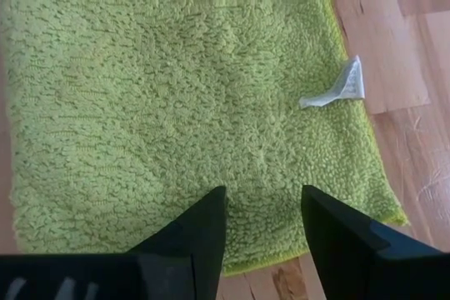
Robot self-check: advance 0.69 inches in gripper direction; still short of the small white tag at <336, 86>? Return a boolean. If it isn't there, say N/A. True
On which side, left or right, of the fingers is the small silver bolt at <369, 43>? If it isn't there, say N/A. N/A
